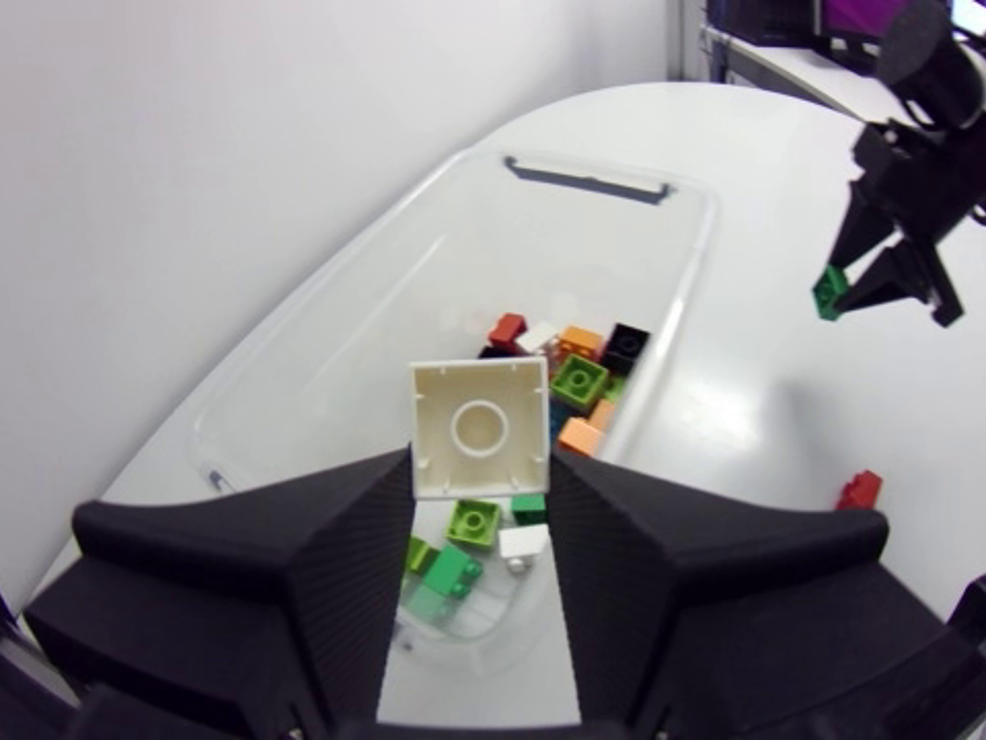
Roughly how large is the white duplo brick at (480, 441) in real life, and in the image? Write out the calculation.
True size ~ 3.1 cm
Edge pixels: (478, 361), (482, 497)
Apparent size = sqrt((482 - 478)**2 + (497 - 361)**2) = 136 px
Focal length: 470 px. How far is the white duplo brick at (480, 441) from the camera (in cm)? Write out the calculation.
Distance from the camera = focal length * true size / apparent size = 470 * 3.1 / 136 = 10.7 cm
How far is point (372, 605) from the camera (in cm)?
6.8
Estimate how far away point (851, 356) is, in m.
0.338
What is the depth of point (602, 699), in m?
0.055
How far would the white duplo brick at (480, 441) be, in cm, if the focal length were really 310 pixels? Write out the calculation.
Distance from the camera = focal length * true size / apparent size = 310 * 3.1 / 136 = 7.1 cm
